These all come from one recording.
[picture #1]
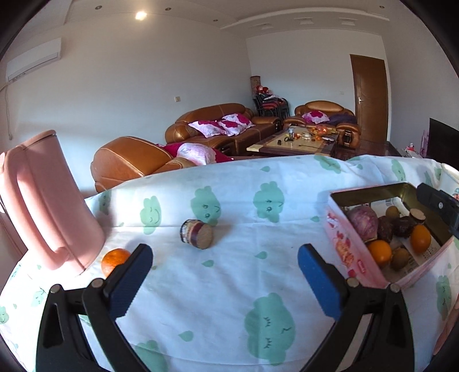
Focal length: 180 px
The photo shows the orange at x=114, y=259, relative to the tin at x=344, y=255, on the left.
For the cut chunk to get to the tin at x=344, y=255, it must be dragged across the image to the right.
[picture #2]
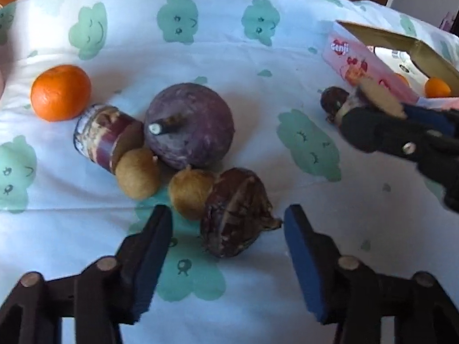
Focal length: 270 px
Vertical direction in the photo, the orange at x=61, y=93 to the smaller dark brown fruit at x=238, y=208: down.
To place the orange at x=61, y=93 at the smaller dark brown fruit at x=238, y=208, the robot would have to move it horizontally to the right in the image.
